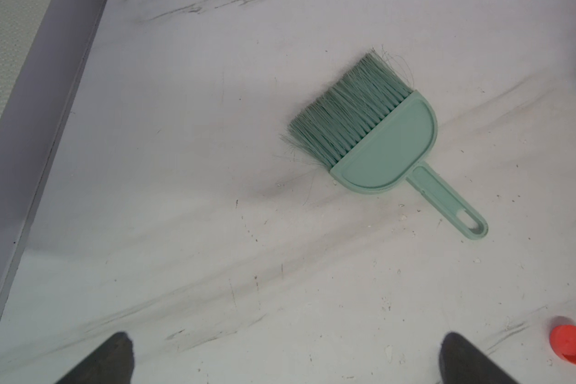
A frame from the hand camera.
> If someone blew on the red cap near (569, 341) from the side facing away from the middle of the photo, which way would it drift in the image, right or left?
left
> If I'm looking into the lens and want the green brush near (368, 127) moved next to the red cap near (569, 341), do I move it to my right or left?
left
